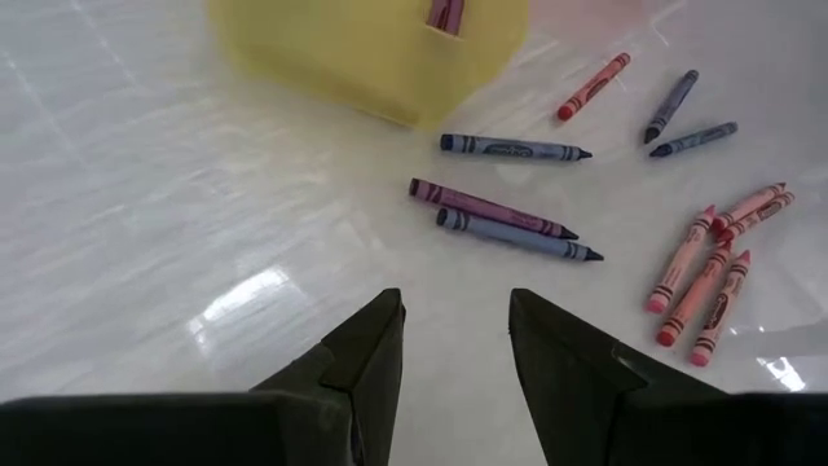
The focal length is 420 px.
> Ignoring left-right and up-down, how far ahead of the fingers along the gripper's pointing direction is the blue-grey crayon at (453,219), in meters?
Roughly 0.088m
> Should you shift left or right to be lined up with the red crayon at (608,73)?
Right
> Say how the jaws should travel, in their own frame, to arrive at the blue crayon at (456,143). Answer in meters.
Right by 0.009m, up by 0.028m and forward by 0.116m
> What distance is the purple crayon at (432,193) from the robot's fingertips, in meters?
Roughly 0.095m
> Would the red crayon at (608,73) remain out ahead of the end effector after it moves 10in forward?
No
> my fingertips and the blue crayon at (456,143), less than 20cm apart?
Yes
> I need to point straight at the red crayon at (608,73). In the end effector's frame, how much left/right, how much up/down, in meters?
Right by 0.113m and up by 0.063m
